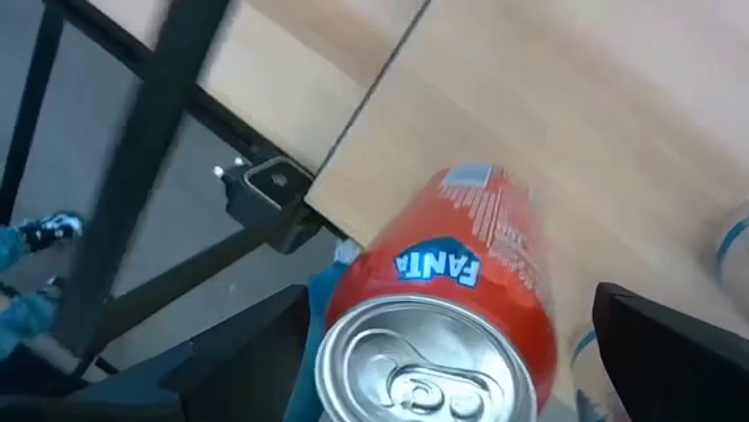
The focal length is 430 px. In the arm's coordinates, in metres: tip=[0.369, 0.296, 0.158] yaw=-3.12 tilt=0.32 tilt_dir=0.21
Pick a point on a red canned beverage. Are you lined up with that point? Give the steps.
Red canned beverage: pixel (436, 363)
Spot straight below the gripper: (458, 310)
Error right in the picture ≈ -0.003 m
Error up in the picture ≈ -0.013 m
Picture right, in the arm's axes = (cos(yaw), sin(yaw)) = (cos(-3.12), sin(-3.12)) = (-1.000, -0.022)
Picture up, in the arm's axes = (-sin(yaw), cos(yaw)) = (0.022, -1.000)
Move = error right × picture right + error up × picture up = -0.003 × (-1.000, -0.022) + (-0.013) × (0.022, -1.000) = (0.003, 0.013) m
Target = tip + move = (0.369, 0.296) + (0.003, 0.013) = (0.372, 0.309) m
Length of the move = √(0.003² + 0.013²) = 0.013 m
Lined up (within 0.02 m)? 0.013 < 0.02, so yes
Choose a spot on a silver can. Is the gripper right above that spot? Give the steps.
Silver can: pixel (425, 385)
Spot straight below the gripper: (458, 310)
Error right in the picture ≈ -0.006 m
Error up in the picture ≈ -0.020 m
Picture right, in the arm's axes = (cos(yaw), sin(yaw)) = (cos(-3.12), sin(-3.12)) = (-1.000, -0.022)
Picture up, in the arm's axes = (-sin(yaw), cos(yaw)) = (0.022, -1.000)
Move = error right × picture right + error up × picture up = -0.006 × (-1.000, -0.022) + (-0.020) × (0.022, -1.000) = (0.006, 0.020) m
Target = tip + move = (0.369, 0.296) + (0.006, 0.020) = (0.375, 0.316) m
Length of the move = √(0.006² + 0.020²) = 0.021 m
Lined up (within 0.02 m)? 0.021 ≥ 0.02, so no
